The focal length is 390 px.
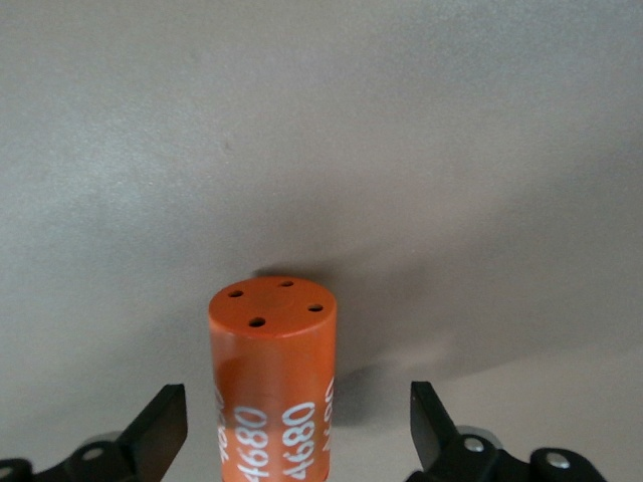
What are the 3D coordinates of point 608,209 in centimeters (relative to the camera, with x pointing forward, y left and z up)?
(14.1, -10.4, 1.3)

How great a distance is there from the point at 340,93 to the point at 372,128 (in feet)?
0.053

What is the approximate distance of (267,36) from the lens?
13.0 cm

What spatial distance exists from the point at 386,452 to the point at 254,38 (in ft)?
0.611

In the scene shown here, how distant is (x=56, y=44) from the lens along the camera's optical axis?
0.445ft

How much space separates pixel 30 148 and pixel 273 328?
0.119 m

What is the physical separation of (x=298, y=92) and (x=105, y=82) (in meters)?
0.070

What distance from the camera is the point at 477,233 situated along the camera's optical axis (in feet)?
0.483

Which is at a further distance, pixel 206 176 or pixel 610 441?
pixel 610 441

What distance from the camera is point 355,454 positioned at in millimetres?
188

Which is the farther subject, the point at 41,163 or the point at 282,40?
the point at 41,163

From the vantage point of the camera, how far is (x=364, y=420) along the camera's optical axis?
18.1 cm

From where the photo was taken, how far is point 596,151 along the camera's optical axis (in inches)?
5.30

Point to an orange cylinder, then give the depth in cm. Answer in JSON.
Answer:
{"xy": [273, 382], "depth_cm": 12.6}

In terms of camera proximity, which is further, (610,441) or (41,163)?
(610,441)

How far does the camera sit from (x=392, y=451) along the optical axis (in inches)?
7.32

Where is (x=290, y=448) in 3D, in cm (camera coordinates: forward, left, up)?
(13.7, 1.2, -7.2)

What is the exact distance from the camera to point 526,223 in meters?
0.145
